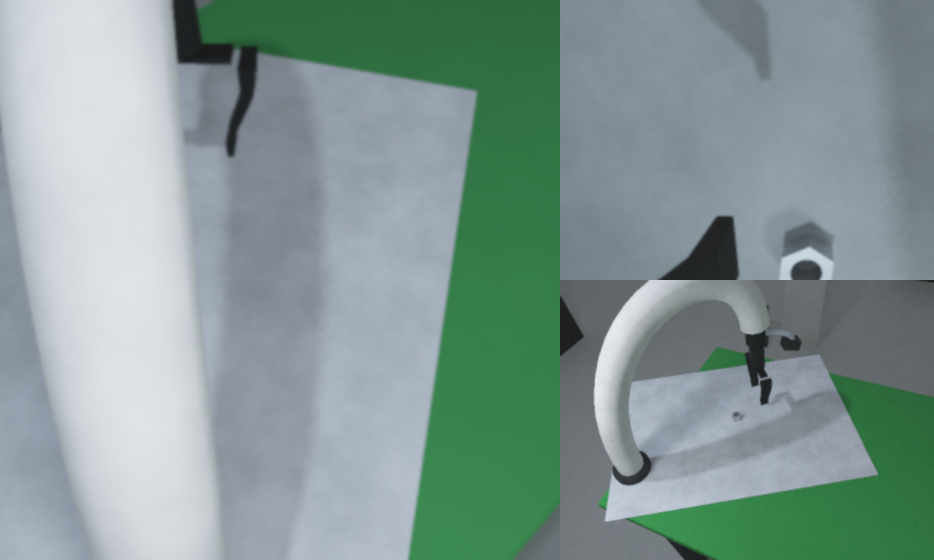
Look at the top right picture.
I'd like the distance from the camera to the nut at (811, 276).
23.3 cm

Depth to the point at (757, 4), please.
19.5 cm

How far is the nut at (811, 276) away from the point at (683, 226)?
7.0 cm

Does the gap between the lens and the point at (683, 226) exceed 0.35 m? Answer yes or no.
no

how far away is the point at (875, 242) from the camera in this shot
22.9 cm

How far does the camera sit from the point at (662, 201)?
23.6 cm

